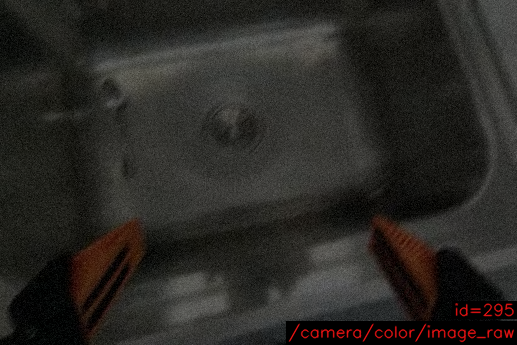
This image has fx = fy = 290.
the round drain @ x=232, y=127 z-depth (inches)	21.0
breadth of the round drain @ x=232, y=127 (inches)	4.1
